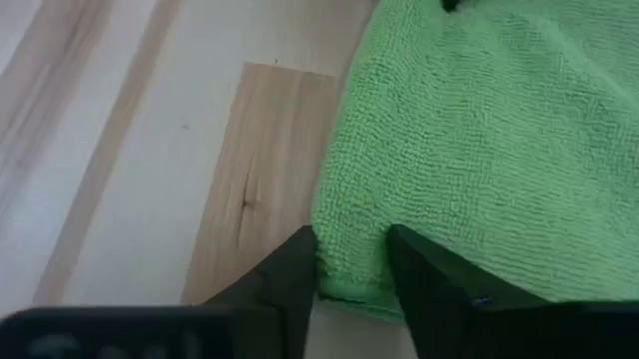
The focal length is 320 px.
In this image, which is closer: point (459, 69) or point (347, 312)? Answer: Point (347, 312)
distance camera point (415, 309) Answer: 8.3 centimetres
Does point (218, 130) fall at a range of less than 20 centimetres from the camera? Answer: Yes
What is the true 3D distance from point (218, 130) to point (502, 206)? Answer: 10.5 centimetres
